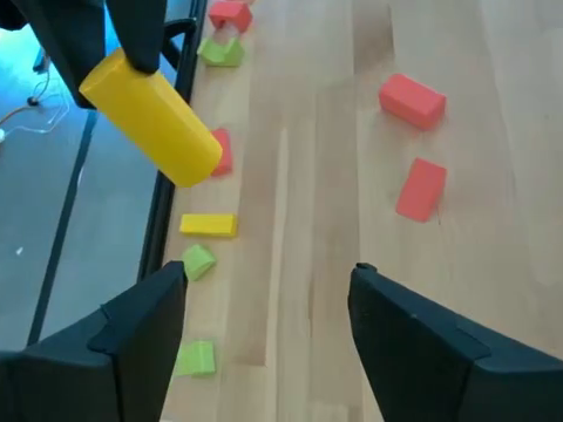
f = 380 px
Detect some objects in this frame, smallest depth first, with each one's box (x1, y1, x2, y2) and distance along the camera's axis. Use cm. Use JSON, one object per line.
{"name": "red block", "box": [396, 158, 447, 222], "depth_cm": 36.4}
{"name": "green block", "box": [174, 340, 216, 376], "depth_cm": 38.6}
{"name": "red block", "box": [379, 74, 447, 130], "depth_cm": 38.9}
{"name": "yellow rectangular block", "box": [179, 215, 237, 237], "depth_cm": 45.4}
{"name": "red block", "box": [211, 128, 232, 176], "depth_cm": 49.3}
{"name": "green block", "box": [198, 38, 244, 67], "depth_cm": 55.6}

